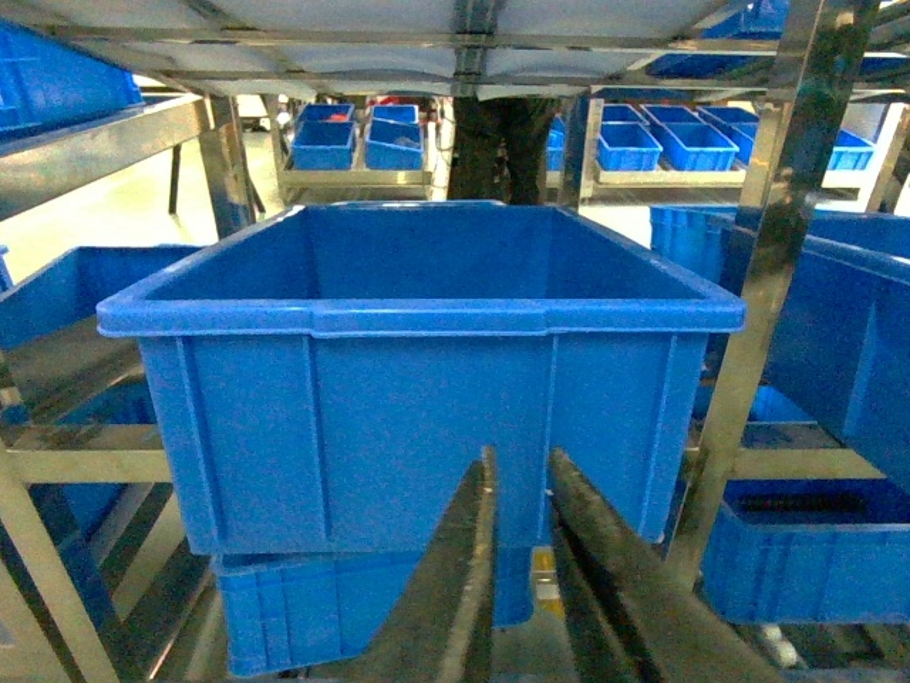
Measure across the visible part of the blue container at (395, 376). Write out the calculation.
Physical size ≈ 30.3 cm
Edges: (151, 381), (698, 370)
Apparent size = √((698 − 151)² + (381 − 370)²) = 547 px
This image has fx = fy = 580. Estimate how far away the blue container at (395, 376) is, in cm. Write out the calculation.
Distance from the camera = focal length × physical size / apparent size = 580 × 30.3 / 547 = 32.1 cm
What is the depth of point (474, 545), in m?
0.075
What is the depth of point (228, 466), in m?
0.332
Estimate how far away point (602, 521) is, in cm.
7.9
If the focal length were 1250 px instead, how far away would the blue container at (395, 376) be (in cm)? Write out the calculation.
Distance from the camera = focal length × physical size / apparent size = 1250 × 30.3 / 547 = 69.2 cm
